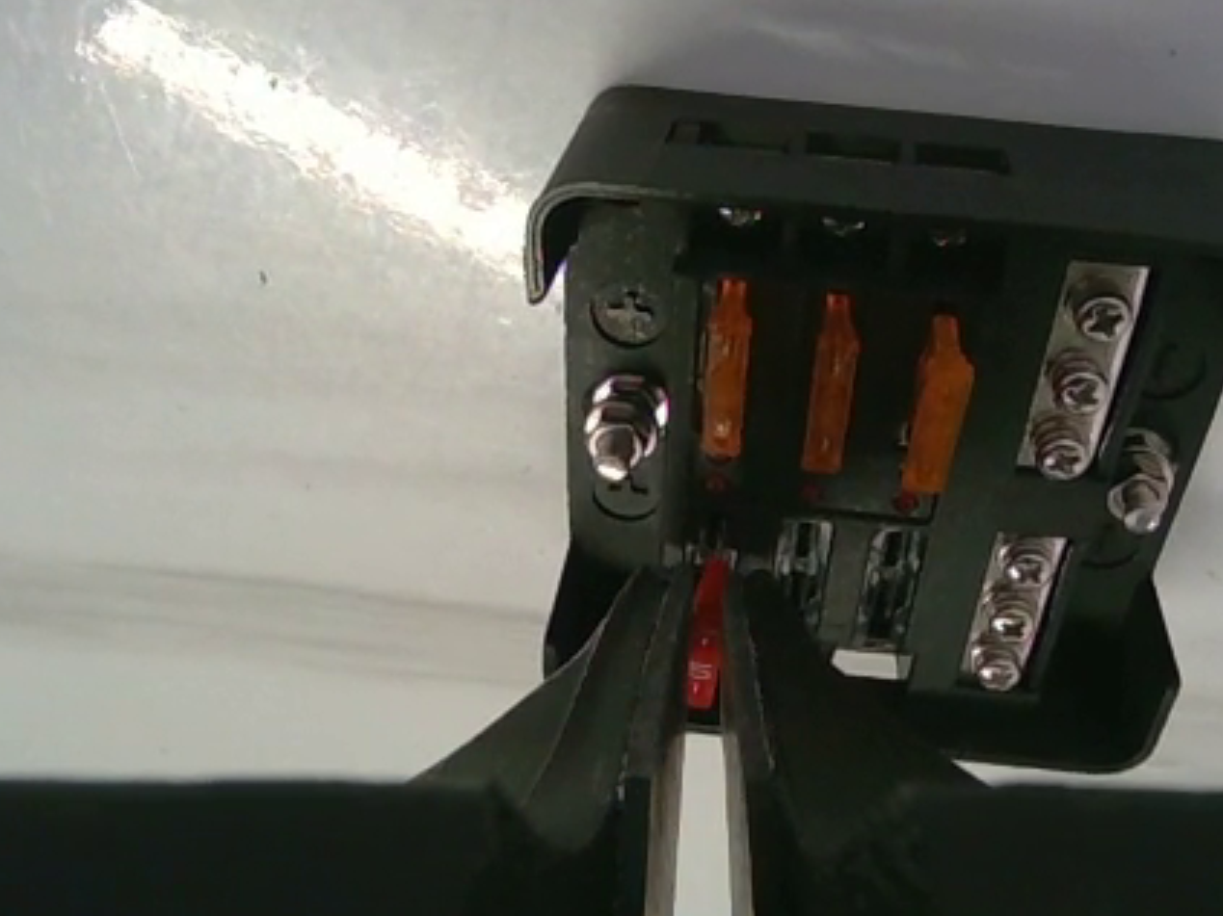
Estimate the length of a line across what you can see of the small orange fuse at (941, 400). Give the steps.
Actual span ~ 2.3 cm
Endpoints: (928, 492), (954, 318)
Apparent span = sqrt((954 - 928)**2 + (492 - 318)**2) = 176 px
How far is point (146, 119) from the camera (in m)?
0.150
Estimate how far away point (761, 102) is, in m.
0.140
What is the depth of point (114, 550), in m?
0.201
